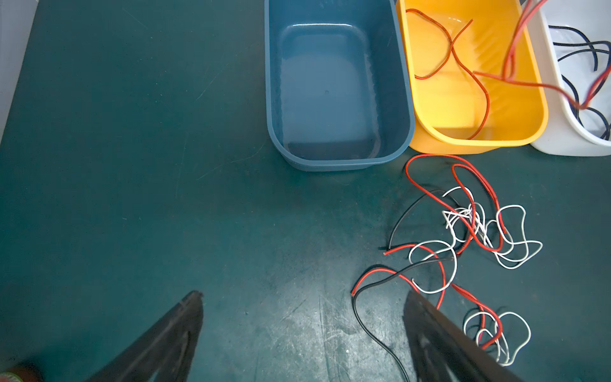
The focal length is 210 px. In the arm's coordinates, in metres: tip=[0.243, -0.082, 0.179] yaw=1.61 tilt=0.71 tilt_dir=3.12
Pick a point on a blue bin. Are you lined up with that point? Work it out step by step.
Blue bin: pixel (338, 93)
Spot straight below the gripper: (292, 264)
Offset right in the picture ≈ 0.067 m
Offset up in the picture ≈ 0.219 m
Picture right, in the arm's axes = (cos(yaw), sin(yaw)) = (cos(1.61), sin(1.61)) = (-0.039, 0.999)
Picture up, in the arm's axes = (-sin(yaw), cos(yaw)) = (-0.999, -0.039)
Move = offset right × picture right + offset up × picture up = 0.067 × (-0.039, 0.999) + 0.219 × (-0.999, -0.039) = (-0.221, 0.058) m
New position = tip + move = (0.243, -0.082) + (-0.221, 0.058) = (0.022, -0.024) m
Length of the move = √((-0.221)² + 0.058²) = 0.228 m
Lined up (within 0.02 m)? 0.228 ≥ 0.02, so no
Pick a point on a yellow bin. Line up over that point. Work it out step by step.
Yellow bin: pixel (448, 96)
Spot straight below the gripper: (292, 264)
Offset right in the picture ≈ 0.234 m
Offset up in the picture ≈ 0.220 m
Picture right, in the arm's axes = (cos(yaw), sin(yaw)) = (cos(1.61), sin(1.61)) = (-0.039, 0.999)
Picture up, in the arm's axes = (-sin(yaw), cos(yaw)) = (-0.999, -0.039)
Move = offset right × picture right + offset up × picture up = 0.234 × (-0.039, 0.999) + 0.220 × (-0.999, -0.039) = (-0.229, 0.225) m
New position = tip + move = (0.243, -0.082) + (-0.229, 0.225) = (0.014, 0.143) m
Length of the move = √((-0.229)² + 0.225²) = 0.321 m
Already lined up (within 0.02 m)? 0.321 ≥ 0.02, so no
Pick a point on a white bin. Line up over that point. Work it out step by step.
White bin: pixel (554, 141)
Spot straight below the gripper: (292, 264)
Offset right in the picture ≈ 0.343 m
Offset up in the picture ≈ 0.141 m
Picture right, in the arm's axes = (cos(yaw), sin(yaw)) = (cos(1.61), sin(1.61)) = (-0.039, 0.999)
Picture up, in the arm's axes = (-sin(yaw), cos(yaw)) = (-0.999, -0.039)
Move = offset right × picture right + offset up × picture up = 0.343 × (-0.039, 0.999) + 0.141 × (-0.999, -0.039) = (-0.154, 0.337) m
New position = tip + move = (0.243, -0.082) + (-0.154, 0.337) = (0.089, 0.255) m
Length of the move = √((-0.154)² + 0.337²) = 0.371 m
Already lined up (within 0.02 m)? 0.371 ≥ 0.02, so no
